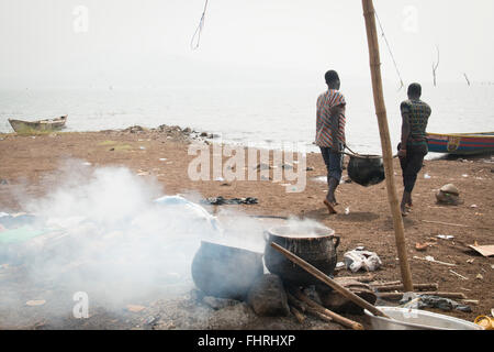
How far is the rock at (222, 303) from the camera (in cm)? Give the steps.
Opposite edges: (202, 298), (238, 303)
Actual span ≈ 30.0 cm
Span in the image = √((238 - 202)² + (303 - 298)²) = 36 px
Focal length ≈ 380 px
Distance from the camera = focal length × actual span / span in the image = 380 × 30.0 / 36 = 316.7 cm
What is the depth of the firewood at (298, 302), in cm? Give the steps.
Opposite edges: (287, 293), (307, 311)
Actual span ≈ 21.7 cm
Span in the image = √((307 - 287)² + (311 - 293)²) = 27 px
Distance from the camera = focal length × actual span / span in the image = 380 × 21.7 / 27 = 305.4 cm
